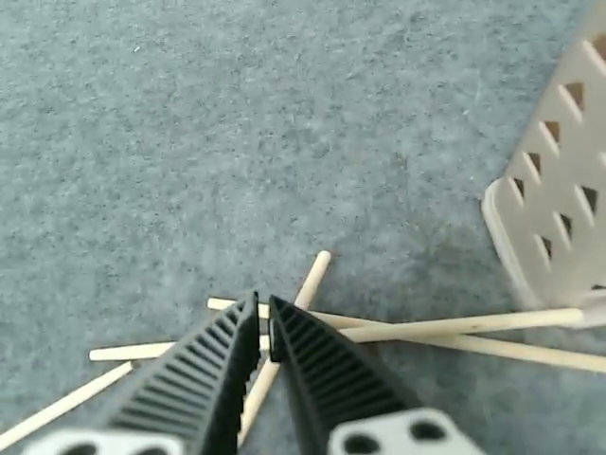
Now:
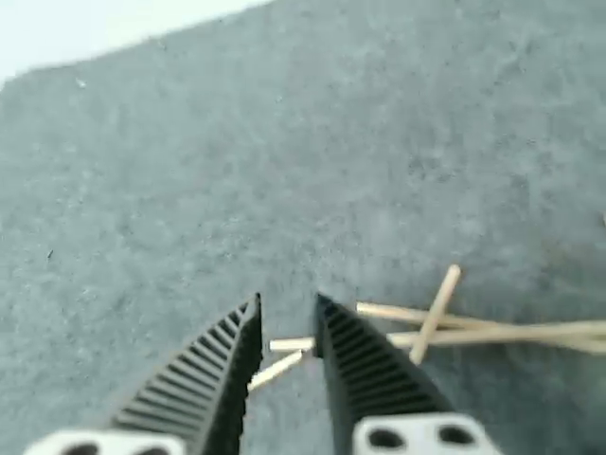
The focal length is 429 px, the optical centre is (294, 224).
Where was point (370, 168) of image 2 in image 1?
[239, 138]
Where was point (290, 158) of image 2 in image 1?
[144, 121]
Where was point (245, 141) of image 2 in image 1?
[89, 98]
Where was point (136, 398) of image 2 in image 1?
on the gripper
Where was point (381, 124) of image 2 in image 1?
[255, 90]
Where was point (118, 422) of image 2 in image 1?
on the gripper
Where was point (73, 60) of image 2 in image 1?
out of view
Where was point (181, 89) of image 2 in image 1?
[12, 30]
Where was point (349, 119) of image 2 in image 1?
[220, 82]
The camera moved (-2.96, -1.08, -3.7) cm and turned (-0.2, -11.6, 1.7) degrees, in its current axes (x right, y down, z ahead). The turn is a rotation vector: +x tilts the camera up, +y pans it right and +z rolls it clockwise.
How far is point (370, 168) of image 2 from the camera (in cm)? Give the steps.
Same point in image 1: (239, 138)
Lens distortion: small
Without the rotation = (239, 138) rotated by (0.2, 11.6, -1.7) degrees = (324, 137)
Shift in x = 324 - 370 = -46 px
Pixels from centre = 324 - 294 = 30 px
Depth = (focal length · move right - pixels from centre · move ahead) / shift = (429 · (-2.96) - 30 · (-3.7)) / (-46) = (-1269.84 - (-111)) / (-46) = -1158.84 / (-46) = 25.2 cm
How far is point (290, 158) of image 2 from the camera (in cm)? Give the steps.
Same point in image 1: (144, 121)
Lens distortion: small
Without the rotation = (144, 121) rotated by (0.2, 11.6, -1.7) degrees = (233, 127)
Shift in x = 233 - 290 = -57 px
Pixels from centre = 233 - 294 = -61 px
Depth = (focal length · move right - pixels from centre · move ahead) / shift = (429 · (-2.96) - (-61) · (-3.7)) / (-57) = (-1269.84 - 225.7) / (-57) = -1495.54 / (-57) = 26.2 cm
